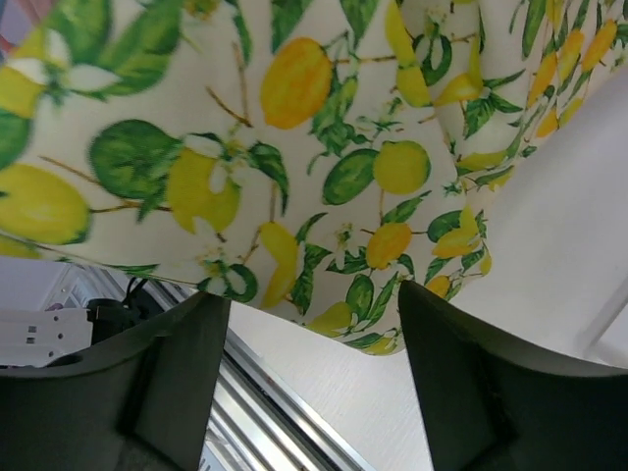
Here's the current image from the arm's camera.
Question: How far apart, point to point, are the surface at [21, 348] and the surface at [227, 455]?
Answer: Straight line: 25.5 cm.

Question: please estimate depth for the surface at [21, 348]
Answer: Depth: 35.6 cm.

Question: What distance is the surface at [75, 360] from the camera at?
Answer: The surface at [75, 360] sits about 7.3 cm away.

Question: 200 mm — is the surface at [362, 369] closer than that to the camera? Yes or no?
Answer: No

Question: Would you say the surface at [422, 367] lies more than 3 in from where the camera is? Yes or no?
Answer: Yes

